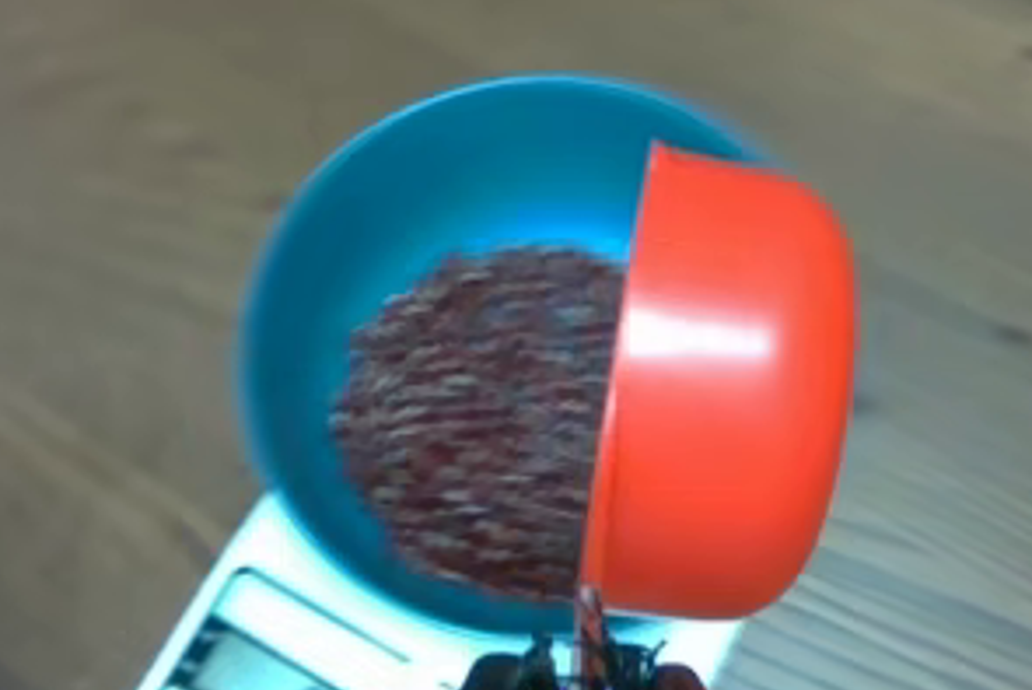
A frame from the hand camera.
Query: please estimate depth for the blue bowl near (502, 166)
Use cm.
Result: The depth is 36.8 centimeters.
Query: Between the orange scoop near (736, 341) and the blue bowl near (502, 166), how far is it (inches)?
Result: The distance is about 9.9 inches.
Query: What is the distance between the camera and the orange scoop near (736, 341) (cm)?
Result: Roughly 12.8 centimeters from the viewpoint.
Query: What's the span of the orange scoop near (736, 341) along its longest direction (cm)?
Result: That's around 5.5 centimeters.
